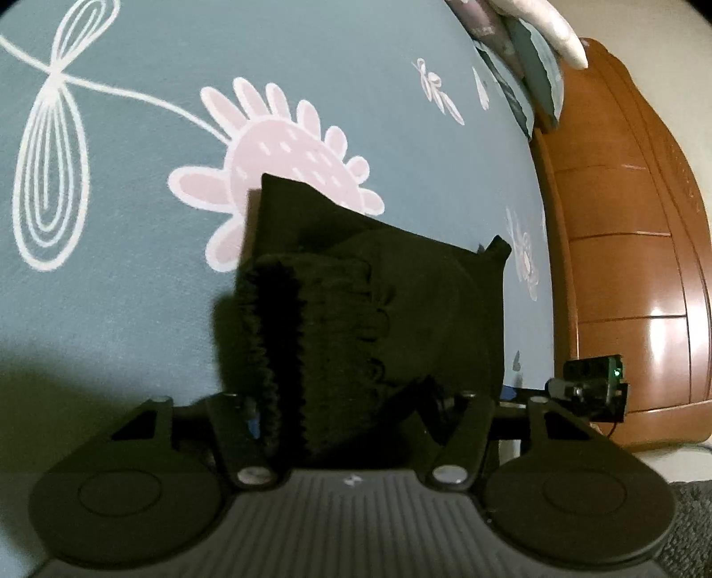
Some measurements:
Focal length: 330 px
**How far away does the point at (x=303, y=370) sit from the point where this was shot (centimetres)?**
10.4 cm.

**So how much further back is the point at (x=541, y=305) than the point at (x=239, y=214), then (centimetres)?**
53.8 cm.

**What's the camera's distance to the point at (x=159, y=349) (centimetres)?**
10.8 cm.

